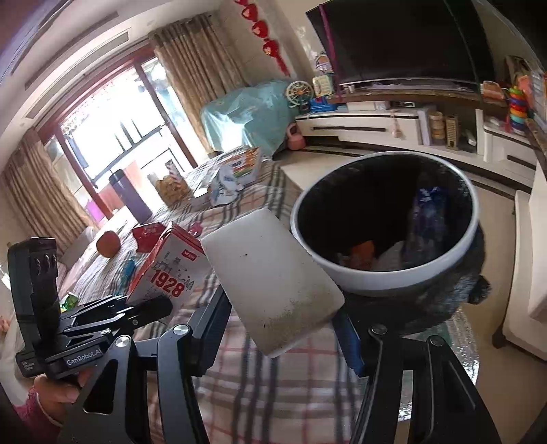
Query: From point x=132, y=162, how far is point x=426, y=319 (feet)? Number only.
Result: 14.1
Query: Work out how far point x=426, y=319 is from the camera's viewpoint. I need it in feet. Number only.
Result: 0.4
Query: Estimate, in the real 3D scene, the distance from point x=375, y=120 to point x=301, y=154. I need it in feet. Number only.
Result: 2.6
Query: how much further is point x=316, y=153 than point x=375, y=120 from the cam
I need it in feet. Number only.
Result: 1.9
Query: Next, the distance between point x=209, y=92 and point x=316, y=153. I need it in feet. Number only.
Result: 5.5
Query: Compare the depth of point x=301, y=154 and point x=368, y=156. Which is farther?
Result: point x=301, y=154
